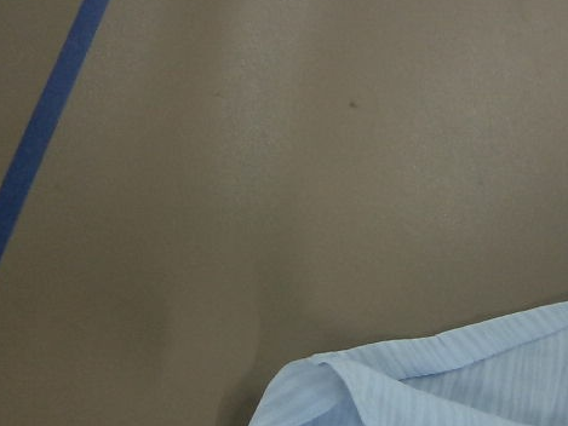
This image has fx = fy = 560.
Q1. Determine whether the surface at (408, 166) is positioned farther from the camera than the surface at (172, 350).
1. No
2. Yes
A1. 2.

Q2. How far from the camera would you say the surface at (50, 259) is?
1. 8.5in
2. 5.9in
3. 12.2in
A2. 1.

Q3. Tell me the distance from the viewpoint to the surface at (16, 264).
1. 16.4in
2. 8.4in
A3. 2.

